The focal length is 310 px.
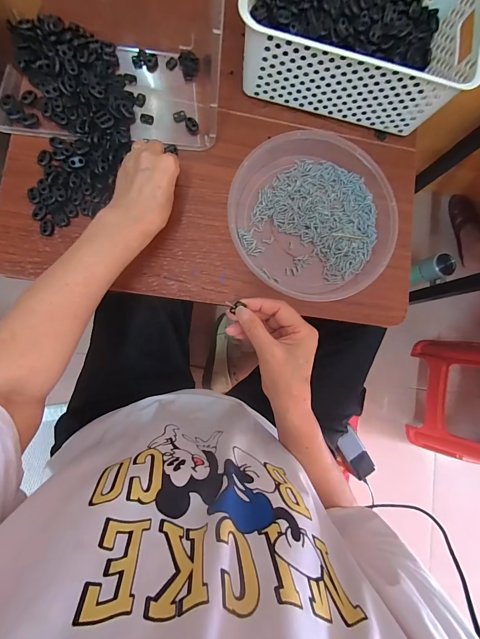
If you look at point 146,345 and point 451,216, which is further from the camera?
point 451,216

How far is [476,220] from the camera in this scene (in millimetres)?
1091

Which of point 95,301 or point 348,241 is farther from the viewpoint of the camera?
point 348,241

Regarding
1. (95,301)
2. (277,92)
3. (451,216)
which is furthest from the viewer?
(451,216)

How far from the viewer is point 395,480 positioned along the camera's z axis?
0.982 meters

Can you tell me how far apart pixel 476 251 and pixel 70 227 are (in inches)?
48.89

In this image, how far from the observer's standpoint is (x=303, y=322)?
0.319m

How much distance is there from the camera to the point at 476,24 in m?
0.404

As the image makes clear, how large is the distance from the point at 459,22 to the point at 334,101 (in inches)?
7.90

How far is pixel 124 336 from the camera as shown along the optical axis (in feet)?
1.596

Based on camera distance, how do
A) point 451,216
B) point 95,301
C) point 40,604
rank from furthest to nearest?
point 451,216
point 95,301
point 40,604

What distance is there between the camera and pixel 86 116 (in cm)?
40.9

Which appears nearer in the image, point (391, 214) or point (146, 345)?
point (391, 214)

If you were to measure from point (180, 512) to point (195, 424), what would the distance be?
157mm

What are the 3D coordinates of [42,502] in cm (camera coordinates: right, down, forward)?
(-14.8, 13.8, 23.4)

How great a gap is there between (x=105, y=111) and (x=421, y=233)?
1.093 metres

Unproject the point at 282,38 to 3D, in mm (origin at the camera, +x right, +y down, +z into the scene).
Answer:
(49, -328, 362)

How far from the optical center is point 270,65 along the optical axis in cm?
39.8

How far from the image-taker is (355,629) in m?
0.194

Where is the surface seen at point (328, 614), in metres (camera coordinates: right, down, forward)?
(0.056, 0.187, 0.197)

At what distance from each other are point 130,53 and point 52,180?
223 mm

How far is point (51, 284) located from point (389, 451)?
3.536 ft

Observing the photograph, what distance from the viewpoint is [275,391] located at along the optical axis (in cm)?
32.3
